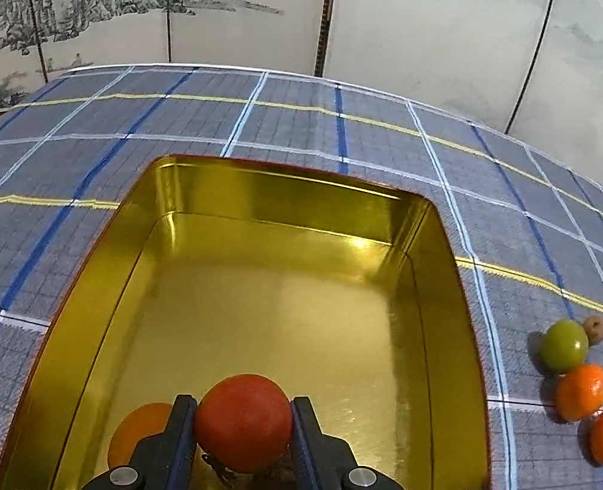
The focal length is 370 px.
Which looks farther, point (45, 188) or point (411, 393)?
point (45, 188)

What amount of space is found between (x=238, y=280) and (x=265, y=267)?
19mm

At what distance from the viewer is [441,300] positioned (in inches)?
7.44

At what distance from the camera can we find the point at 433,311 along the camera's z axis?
0.650 feet

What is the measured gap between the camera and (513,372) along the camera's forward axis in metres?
0.200

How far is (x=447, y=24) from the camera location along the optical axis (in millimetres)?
684

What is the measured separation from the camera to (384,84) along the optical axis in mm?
817

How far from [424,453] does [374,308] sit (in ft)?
0.294

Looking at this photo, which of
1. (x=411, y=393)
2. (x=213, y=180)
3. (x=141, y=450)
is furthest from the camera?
(x=213, y=180)

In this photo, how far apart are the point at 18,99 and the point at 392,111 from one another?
1.395 meters

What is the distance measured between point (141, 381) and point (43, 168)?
244 millimetres

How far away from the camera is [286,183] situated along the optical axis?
0.746ft

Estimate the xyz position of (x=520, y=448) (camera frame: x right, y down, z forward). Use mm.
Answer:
(134, 108, 163)

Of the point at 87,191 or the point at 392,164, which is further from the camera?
the point at 392,164

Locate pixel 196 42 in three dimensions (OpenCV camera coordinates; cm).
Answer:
(-26.6, -59.1, 91.3)

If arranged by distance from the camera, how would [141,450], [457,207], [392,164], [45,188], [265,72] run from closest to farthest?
[141,450] → [45,188] → [457,207] → [392,164] → [265,72]

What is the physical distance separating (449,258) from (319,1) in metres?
0.764

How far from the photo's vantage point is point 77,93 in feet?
1.346

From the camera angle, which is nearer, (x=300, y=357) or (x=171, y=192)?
(x=300, y=357)

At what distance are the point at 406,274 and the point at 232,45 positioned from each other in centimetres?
87.5

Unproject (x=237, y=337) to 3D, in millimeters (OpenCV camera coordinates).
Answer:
(-33, 48, 185)

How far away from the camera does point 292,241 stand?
242 mm

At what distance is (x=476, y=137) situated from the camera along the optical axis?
474mm
